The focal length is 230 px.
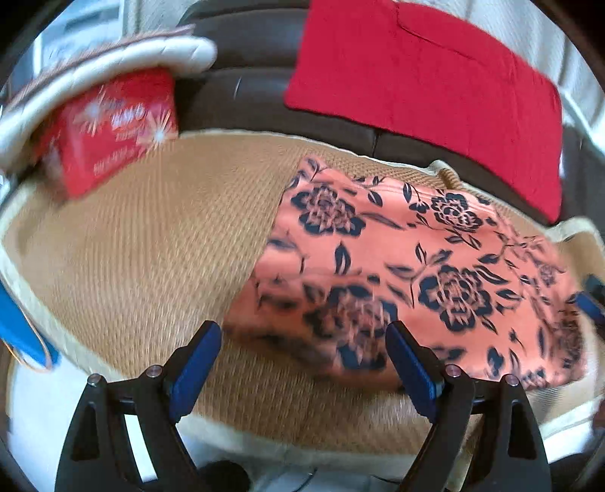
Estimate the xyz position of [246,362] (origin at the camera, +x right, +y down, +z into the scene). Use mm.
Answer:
(-38, 70, 145)

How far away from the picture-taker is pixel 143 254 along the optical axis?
18.4 cm

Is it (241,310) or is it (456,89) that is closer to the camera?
(241,310)

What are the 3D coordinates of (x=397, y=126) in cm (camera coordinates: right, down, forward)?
(20.2, -28.1, 40.0)

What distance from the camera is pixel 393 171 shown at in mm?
351

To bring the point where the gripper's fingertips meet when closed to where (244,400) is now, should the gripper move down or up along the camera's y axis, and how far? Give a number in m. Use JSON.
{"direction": "down", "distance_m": 0.057}

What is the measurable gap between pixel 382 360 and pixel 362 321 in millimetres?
33

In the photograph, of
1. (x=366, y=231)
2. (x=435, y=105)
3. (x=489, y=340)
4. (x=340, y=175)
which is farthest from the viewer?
(x=435, y=105)

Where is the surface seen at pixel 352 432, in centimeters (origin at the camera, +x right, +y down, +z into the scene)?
(3.3, 11.2, 11.9)

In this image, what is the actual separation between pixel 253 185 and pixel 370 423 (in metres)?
0.268

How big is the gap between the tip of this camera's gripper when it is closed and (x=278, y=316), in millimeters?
33

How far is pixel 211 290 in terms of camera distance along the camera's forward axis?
173mm

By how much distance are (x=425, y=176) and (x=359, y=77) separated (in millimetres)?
254

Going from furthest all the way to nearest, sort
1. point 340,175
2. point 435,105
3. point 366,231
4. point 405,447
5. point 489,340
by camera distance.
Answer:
point 435,105 > point 340,175 > point 366,231 > point 489,340 > point 405,447

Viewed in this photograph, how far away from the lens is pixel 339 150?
0.393 m

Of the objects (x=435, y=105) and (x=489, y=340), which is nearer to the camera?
(x=489, y=340)

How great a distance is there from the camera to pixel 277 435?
118mm

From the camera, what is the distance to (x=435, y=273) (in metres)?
0.191

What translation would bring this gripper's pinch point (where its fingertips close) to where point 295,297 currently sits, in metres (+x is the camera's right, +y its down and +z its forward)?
(-0.004, -0.008, 0.039)

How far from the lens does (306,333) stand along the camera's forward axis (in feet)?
0.500

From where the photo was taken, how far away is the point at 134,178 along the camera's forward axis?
26.8 centimetres

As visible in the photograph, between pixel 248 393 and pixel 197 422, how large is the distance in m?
0.045

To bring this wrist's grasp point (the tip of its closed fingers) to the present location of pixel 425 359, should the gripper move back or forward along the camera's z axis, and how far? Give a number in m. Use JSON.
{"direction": "back", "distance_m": 0.052}

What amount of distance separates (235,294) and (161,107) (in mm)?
471

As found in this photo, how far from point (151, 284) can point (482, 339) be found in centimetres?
28.4

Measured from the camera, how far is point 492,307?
0.161 m

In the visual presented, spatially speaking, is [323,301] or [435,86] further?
[435,86]
